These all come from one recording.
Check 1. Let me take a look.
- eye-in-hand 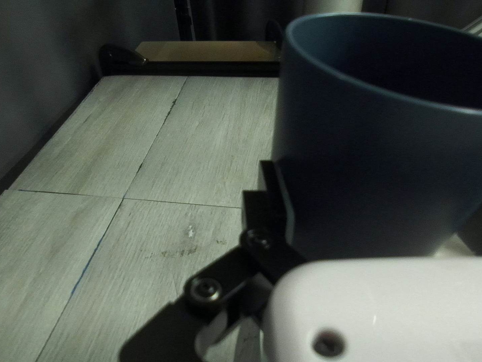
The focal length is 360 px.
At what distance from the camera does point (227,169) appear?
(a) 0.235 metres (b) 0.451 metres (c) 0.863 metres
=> b
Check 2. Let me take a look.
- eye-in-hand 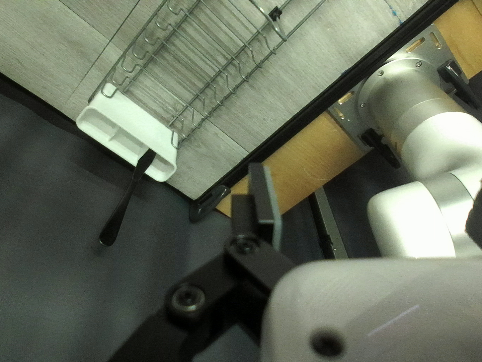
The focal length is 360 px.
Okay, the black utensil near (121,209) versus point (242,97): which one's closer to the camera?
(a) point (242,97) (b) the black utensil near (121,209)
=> b
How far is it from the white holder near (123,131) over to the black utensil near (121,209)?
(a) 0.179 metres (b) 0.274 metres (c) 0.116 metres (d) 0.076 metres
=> c
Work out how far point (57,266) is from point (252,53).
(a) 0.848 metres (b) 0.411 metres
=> b
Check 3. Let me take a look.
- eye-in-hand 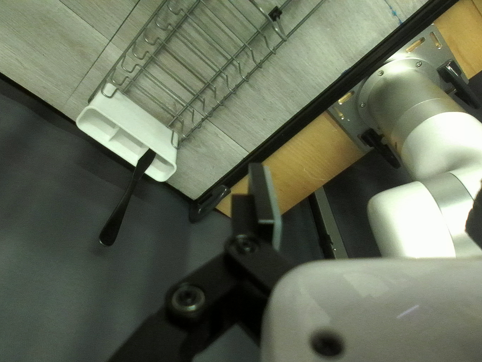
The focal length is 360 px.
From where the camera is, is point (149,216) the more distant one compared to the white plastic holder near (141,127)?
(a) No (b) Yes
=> b
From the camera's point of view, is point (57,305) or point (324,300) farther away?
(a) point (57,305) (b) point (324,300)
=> a
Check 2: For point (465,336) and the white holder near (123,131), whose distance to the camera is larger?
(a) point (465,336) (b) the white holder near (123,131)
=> b
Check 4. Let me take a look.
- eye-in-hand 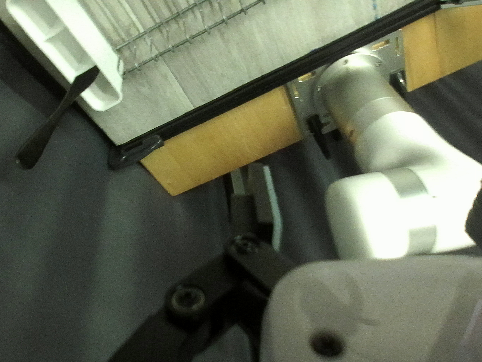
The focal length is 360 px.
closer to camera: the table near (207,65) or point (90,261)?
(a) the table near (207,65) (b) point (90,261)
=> b
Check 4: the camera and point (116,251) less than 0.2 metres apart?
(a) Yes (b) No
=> b
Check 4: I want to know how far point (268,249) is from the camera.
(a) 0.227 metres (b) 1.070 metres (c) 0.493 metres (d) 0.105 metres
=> d
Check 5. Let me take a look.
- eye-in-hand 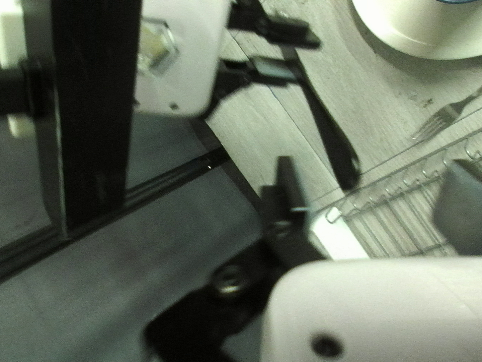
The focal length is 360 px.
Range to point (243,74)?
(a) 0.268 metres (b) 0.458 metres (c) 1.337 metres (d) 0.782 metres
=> a
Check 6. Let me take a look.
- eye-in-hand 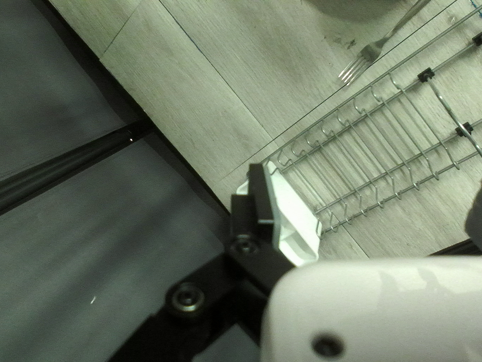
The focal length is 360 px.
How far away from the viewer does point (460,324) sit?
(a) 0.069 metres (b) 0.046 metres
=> a
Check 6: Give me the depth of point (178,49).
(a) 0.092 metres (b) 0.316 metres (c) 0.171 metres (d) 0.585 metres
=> d
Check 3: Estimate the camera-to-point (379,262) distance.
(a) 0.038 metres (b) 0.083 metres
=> b
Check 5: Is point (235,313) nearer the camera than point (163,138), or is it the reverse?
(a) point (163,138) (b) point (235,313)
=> b
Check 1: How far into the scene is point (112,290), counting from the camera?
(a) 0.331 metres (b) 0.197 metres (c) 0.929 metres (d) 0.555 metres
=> a
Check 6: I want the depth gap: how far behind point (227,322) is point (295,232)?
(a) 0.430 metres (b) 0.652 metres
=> a
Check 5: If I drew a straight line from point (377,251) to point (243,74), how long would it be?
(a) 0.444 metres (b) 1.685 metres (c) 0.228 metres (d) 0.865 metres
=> a
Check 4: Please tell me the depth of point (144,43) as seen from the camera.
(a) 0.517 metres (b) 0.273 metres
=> a
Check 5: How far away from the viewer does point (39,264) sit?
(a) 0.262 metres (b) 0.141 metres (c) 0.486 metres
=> c
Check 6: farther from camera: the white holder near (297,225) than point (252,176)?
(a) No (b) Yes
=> b
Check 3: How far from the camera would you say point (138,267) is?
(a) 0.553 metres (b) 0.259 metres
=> a
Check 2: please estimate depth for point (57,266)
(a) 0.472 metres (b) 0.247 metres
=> a
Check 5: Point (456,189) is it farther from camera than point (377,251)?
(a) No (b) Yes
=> a
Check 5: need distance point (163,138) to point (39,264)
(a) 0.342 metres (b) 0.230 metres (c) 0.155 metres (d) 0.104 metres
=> a
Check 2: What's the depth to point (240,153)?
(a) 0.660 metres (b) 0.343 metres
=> a
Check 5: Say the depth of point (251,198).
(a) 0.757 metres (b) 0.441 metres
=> a
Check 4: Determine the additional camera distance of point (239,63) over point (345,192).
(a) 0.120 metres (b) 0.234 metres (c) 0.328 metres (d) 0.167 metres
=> d
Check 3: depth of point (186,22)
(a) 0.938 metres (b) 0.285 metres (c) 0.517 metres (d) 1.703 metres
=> c
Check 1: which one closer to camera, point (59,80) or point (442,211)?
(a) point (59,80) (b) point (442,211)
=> b
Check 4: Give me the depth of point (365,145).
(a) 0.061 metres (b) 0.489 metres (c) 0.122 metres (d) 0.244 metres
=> b
